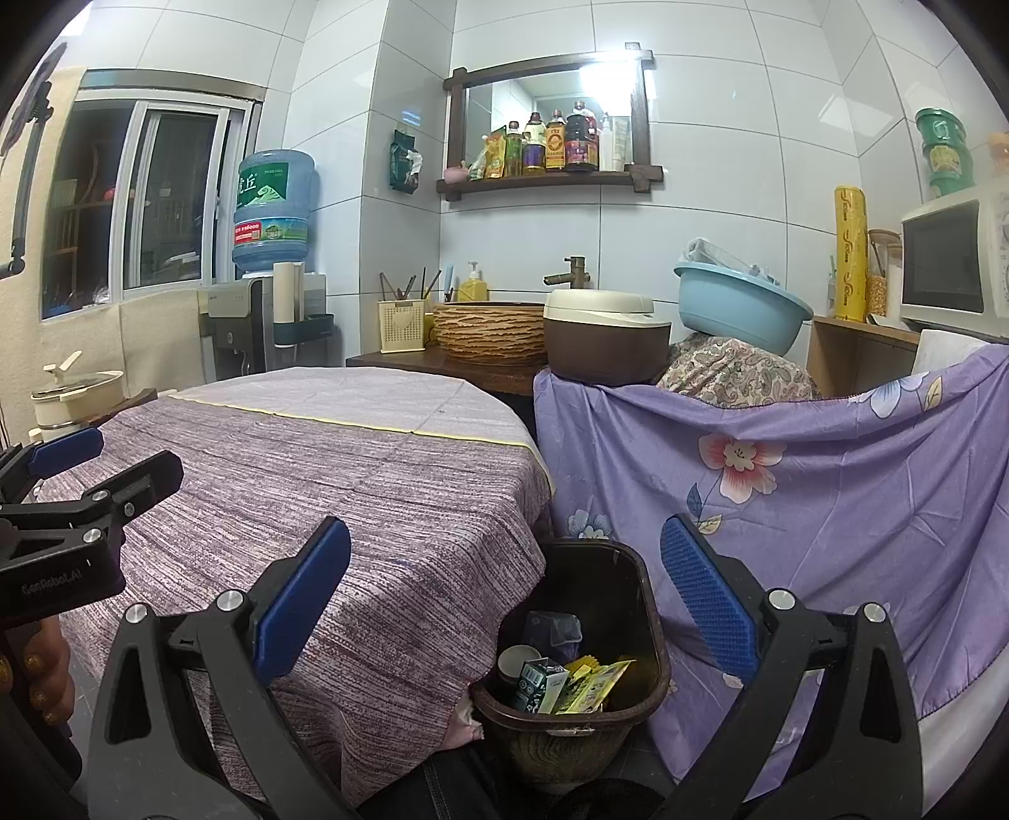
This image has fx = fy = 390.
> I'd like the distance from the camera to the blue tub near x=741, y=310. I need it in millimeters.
652 millimeters.
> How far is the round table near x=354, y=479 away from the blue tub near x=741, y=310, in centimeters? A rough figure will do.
It's about 73 centimeters.
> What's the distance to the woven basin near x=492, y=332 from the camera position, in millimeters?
Looks like 866 millimeters.
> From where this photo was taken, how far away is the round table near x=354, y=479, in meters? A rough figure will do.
0.38 meters from the camera.
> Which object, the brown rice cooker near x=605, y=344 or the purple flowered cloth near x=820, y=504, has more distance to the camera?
The more distant is the brown rice cooker.
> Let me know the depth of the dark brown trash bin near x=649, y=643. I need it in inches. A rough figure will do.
The depth is 14 inches.
